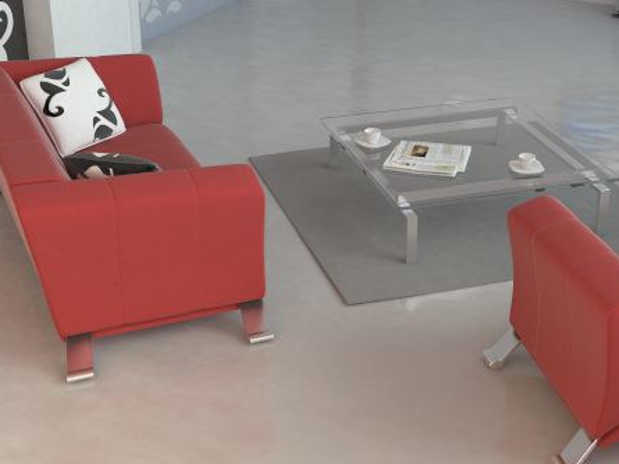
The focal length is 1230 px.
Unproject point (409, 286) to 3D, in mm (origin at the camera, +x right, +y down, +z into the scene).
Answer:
(429, 235, 5266)

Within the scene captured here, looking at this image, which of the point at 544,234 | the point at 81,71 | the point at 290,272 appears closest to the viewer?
the point at 544,234

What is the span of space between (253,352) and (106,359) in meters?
0.57

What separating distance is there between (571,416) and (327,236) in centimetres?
170

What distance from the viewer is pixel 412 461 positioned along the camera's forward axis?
4.17 m

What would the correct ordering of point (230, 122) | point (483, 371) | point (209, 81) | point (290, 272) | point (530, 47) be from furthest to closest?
point (530, 47) > point (209, 81) > point (230, 122) > point (290, 272) > point (483, 371)

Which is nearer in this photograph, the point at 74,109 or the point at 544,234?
the point at 544,234

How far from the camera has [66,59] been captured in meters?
5.90

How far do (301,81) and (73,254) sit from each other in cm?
347

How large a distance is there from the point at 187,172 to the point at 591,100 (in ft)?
11.6

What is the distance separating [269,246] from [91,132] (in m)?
0.97

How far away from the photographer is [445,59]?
8.14 m

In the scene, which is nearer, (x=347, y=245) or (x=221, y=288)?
(x=221, y=288)

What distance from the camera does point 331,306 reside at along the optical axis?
5146 millimetres

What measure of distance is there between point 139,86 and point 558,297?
104 inches

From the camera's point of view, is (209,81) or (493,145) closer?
(493,145)

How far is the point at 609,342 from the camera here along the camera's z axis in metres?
3.76

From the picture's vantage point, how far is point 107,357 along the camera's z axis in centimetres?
480

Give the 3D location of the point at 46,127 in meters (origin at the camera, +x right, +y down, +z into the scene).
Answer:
(-1.18, -0.47, 5.63)

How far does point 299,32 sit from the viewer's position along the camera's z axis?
28.6 feet

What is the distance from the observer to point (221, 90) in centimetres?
759

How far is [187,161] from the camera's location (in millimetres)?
5542

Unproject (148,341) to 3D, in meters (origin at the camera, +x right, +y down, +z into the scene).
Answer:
(-0.64, 0.43, 4.91)
